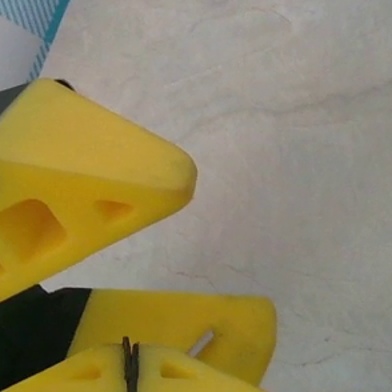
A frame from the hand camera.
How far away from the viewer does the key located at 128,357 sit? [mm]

84 millimeters

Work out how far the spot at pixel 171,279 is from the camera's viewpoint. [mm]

371 millimeters

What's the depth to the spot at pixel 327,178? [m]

0.312 meters

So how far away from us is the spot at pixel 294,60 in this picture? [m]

0.356 meters

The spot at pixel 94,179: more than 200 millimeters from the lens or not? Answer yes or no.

no

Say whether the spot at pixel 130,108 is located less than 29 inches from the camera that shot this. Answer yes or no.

yes

